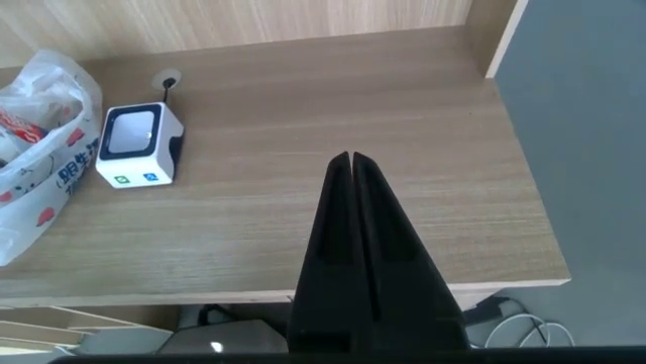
Which is at a greater distance from the camera, pixel [28, 208] or pixel [204, 62]?
Options: pixel [204, 62] | pixel [28, 208]
=> pixel [204, 62]
Is it pixel [214, 240] or pixel [92, 67] that's closer to the camera?
Options: pixel [92, 67] | pixel [214, 240]
=> pixel [214, 240]
Which lies at a shorter distance from the camera: pixel [156, 343] or pixel [84, 78]?
Options: pixel [84, 78] | pixel [156, 343]
=> pixel [84, 78]
Is pixel [621, 303] less than 0.8 m from the camera?
Options: Yes | No
=> No
